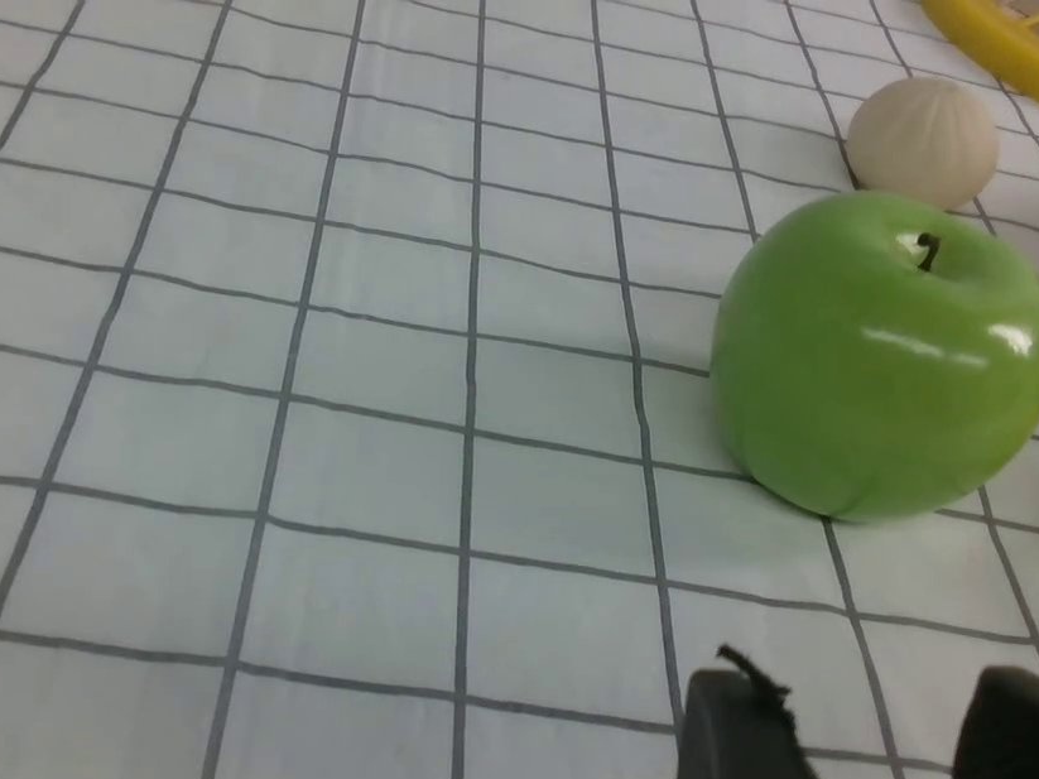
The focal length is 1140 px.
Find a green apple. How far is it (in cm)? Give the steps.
Pixel: (885, 330)
Endpoints: (722, 299), (1035, 424)
Apparent size = √((1035 - 722)² + (424 - 299)²) = 337 px
Actual size ≈ 7.8 cm
Distance from the camera = focal length · actual size / apparent size = 1140 · 7.8 / 337 = 26.4 cm
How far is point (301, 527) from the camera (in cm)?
26.4
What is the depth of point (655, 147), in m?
0.42
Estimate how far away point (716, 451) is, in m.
0.31
